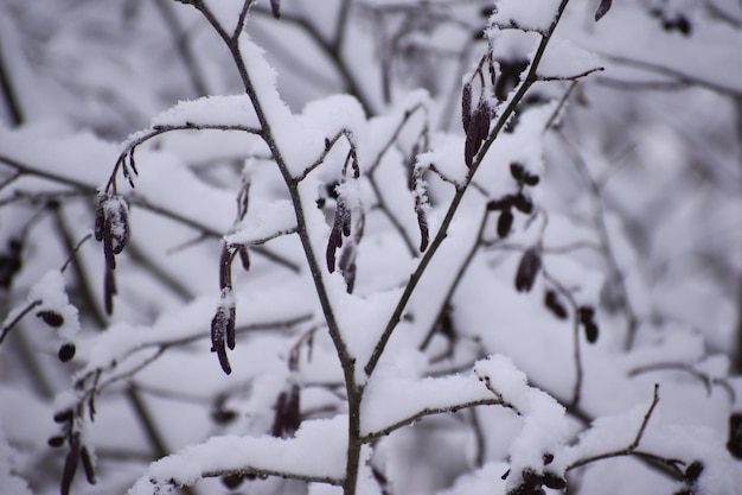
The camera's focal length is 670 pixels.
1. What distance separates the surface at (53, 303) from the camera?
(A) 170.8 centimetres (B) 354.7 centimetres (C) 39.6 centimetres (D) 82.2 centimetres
(C) 39.6 centimetres
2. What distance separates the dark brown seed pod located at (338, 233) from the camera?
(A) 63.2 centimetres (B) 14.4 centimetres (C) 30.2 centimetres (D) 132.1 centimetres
(C) 30.2 centimetres
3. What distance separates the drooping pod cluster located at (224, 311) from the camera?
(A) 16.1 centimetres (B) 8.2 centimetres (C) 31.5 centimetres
(C) 31.5 centimetres
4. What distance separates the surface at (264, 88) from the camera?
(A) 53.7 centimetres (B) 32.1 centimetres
(B) 32.1 centimetres
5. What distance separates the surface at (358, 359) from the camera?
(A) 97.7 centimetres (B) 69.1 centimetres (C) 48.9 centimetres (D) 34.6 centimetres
(D) 34.6 centimetres
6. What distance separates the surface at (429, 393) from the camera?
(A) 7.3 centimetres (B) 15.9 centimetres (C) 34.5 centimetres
(C) 34.5 centimetres
